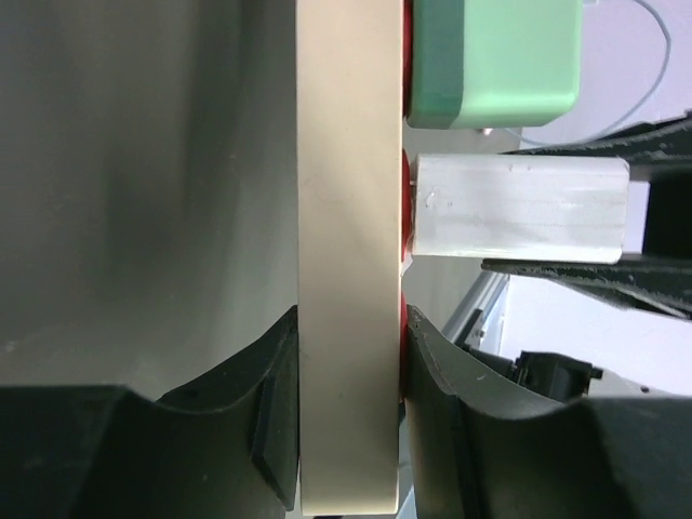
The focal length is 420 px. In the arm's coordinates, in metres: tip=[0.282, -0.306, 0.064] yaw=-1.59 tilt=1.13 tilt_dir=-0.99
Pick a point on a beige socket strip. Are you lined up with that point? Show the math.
Beige socket strip: at (349, 43)
Going straight down, the gripper lands at: (246, 287)
Offset right in the image ≈ -0.012 m, ignoring height (the point only appears right of the landing spot because of the viewpoint)
Offset up in the image ≈ 0.085 m
Image right, in the arm's axes = (cos(yaw), sin(yaw)) = (cos(-1.59), sin(-1.59)) = (-0.019, -1.000)
Image up, in the arm's axes = (-sin(yaw), cos(yaw)) = (1.000, -0.019)
Move = offset right × image right + offset up × image up = -0.012 × (-0.019, -1.000) + 0.085 × (1.000, -0.019) = (0.085, 0.010) m
Goal = tip + move = (0.282, -0.306) + (0.085, 0.010) = (0.367, -0.296) m
Distance to move = √(0.085² + 0.010²) = 0.086 m
Lined up (within 0.02 m)? 0.086 ≥ 0.02, so no
